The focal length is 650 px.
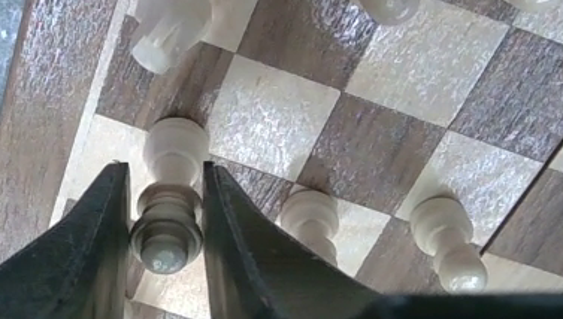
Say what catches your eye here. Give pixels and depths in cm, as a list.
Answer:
- cream pawn [166, 233]: 13.3 cm

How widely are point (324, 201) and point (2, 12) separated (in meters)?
0.11

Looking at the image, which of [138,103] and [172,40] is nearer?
[172,40]

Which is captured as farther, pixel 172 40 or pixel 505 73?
pixel 505 73

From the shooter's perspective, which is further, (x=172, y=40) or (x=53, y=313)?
(x=172, y=40)

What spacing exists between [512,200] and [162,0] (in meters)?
0.12

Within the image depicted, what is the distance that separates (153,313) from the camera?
21.1cm

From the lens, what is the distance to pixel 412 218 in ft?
0.63

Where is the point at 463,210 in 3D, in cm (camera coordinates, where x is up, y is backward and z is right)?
(-1.4, -18.9, 4.9)

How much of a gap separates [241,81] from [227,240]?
2.97 inches

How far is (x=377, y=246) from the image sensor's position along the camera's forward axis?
0.20 metres

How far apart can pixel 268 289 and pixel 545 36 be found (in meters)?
0.12

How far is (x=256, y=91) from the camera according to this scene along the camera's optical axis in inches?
6.73

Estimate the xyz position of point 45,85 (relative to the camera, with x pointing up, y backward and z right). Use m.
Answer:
(0.020, -0.168, -0.064)

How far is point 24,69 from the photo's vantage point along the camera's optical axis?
0.17 meters

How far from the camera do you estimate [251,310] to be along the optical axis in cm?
7.3

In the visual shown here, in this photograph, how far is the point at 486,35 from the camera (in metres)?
0.17

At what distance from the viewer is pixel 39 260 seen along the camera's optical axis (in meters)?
0.09
